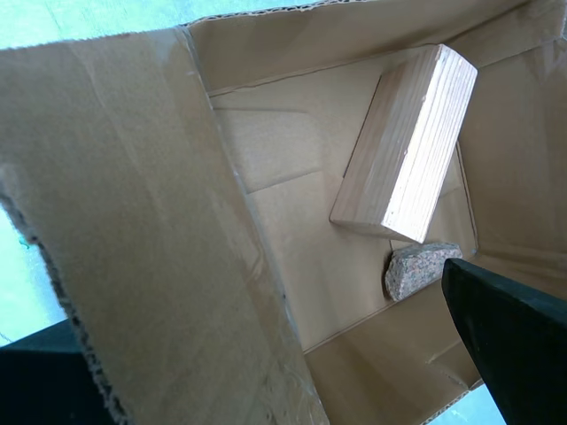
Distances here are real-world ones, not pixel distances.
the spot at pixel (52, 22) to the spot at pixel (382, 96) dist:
21.4 cm
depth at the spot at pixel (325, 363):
24.6 cm
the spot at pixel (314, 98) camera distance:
25.2 cm
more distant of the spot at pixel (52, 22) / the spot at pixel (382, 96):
The spot at pixel (382, 96)
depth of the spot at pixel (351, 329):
27.6 cm
